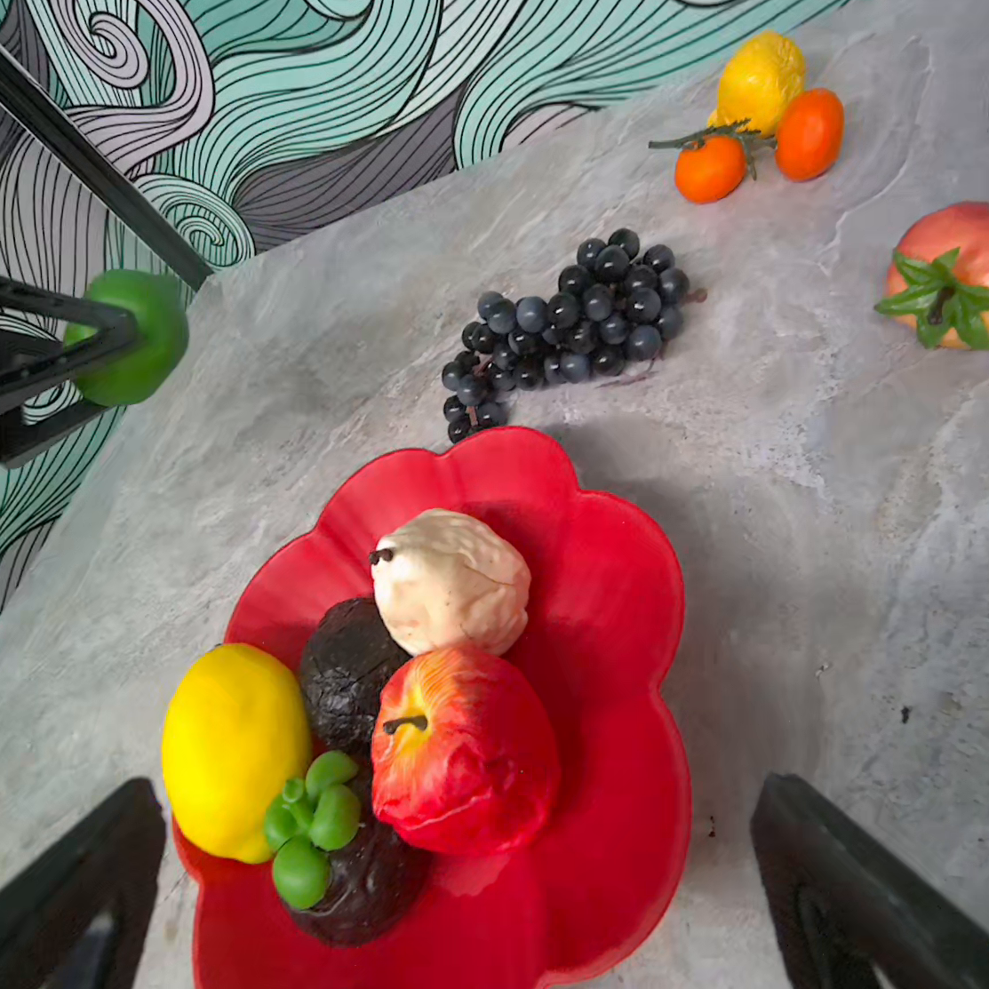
Is the red apple at x=465, y=744 still farther away than 5 centimetres along the line the tool tip is pointing? True or false? True
From the wrist camera, does the red fruit bowl at x=524, y=921 show up left or right of the gripper? Right
up or down in the picture so the gripper points at the red fruit bowl at x=524, y=921 Down
distance left right from fingers to the red apple at x=465, y=744? 0.5 centimetres to the right
Tell me how much farther the gripper must advance to line up with the red fruit bowl at x=524, y=921. 5.9 centimetres
